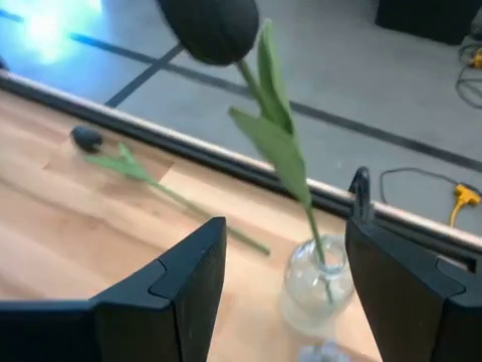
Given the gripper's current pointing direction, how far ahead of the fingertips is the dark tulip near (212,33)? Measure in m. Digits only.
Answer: 0.042
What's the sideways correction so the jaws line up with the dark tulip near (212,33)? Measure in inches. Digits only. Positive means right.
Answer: -1.2
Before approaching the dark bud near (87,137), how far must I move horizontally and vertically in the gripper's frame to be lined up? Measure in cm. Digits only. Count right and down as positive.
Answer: (-25.5, 5.0)
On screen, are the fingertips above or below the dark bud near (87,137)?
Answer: Below.
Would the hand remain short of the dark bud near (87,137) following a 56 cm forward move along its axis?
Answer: No.
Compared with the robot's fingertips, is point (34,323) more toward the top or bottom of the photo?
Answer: Bottom.
